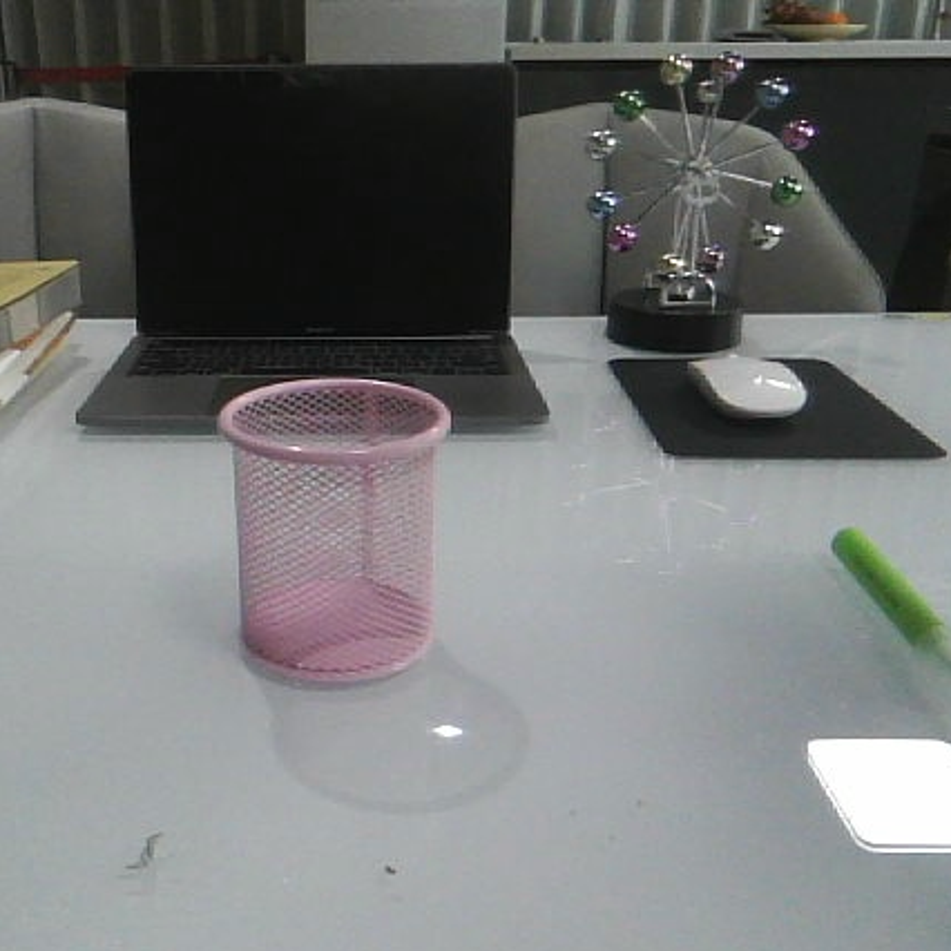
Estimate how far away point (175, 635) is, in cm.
47.3
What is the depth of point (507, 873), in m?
0.339
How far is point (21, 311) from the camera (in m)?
0.763
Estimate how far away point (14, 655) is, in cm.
45.7
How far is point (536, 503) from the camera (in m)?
0.601
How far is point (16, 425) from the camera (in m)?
0.726
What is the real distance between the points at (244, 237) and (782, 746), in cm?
61.6
